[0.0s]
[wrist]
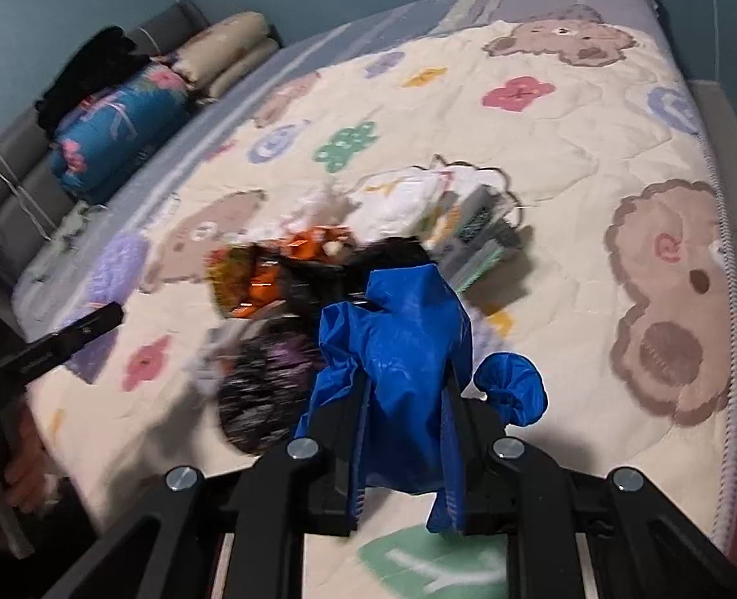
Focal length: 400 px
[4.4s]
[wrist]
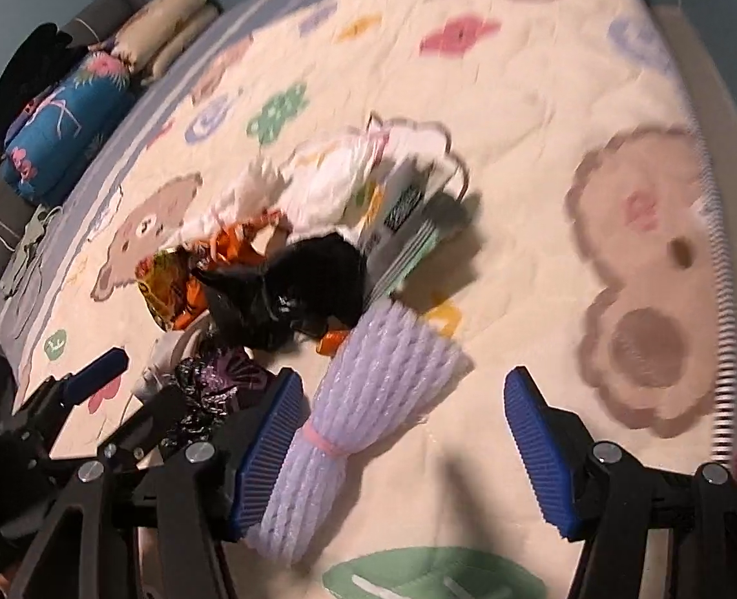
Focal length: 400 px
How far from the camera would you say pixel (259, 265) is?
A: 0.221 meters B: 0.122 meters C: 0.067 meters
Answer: A: 0.221 meters
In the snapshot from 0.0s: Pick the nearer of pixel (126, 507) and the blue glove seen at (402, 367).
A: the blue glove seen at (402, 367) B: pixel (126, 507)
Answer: A: the blue glove seen at (402, 367)
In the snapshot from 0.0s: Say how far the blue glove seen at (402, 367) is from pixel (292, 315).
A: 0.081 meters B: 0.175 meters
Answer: B: 0.175 meters
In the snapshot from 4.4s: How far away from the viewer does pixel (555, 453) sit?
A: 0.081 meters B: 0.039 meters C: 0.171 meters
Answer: A: 0.081 meters
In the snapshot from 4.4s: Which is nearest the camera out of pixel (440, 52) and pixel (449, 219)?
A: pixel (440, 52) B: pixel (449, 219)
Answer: B: pixel (449, 219)
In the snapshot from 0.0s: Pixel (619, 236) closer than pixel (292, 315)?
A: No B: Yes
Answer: B: Yes
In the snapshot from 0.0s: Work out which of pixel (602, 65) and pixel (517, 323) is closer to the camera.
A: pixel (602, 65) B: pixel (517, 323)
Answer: B: pixel (517, 323)
